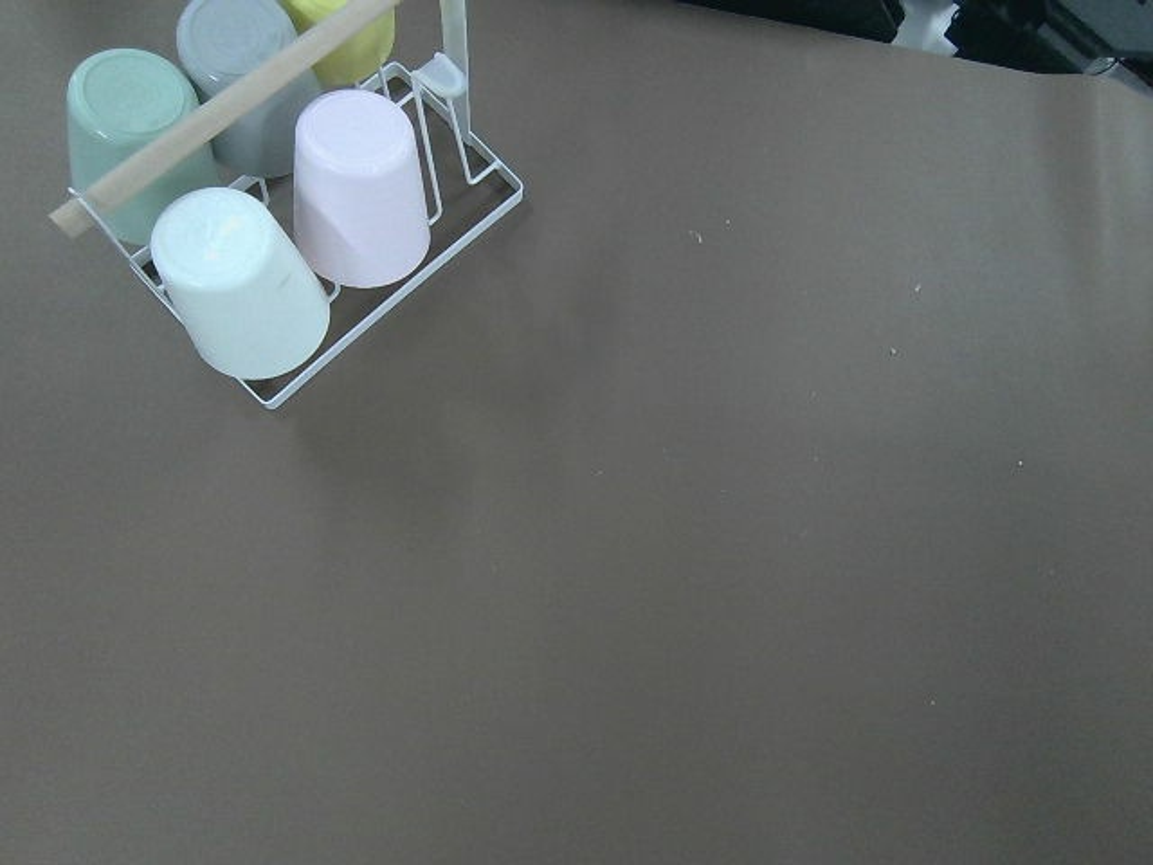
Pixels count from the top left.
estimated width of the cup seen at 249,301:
6.4 centimetres
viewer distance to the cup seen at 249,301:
40.4 centimetres
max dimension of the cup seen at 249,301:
10.2 centimetres
